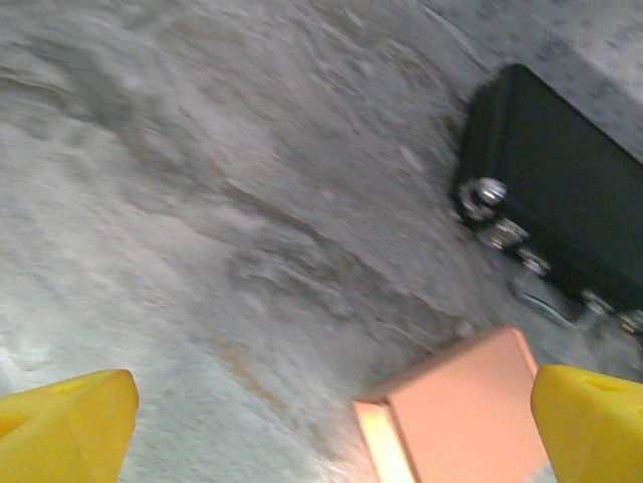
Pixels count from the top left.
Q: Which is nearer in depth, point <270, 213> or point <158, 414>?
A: Point <158, 414> is nearer the lens.
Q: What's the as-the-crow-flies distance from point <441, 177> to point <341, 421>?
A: Estimated: 10.3 inches.
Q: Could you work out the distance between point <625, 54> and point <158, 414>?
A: About 28.0 inches, straight-line.
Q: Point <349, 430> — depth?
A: Around 11.2 inches.
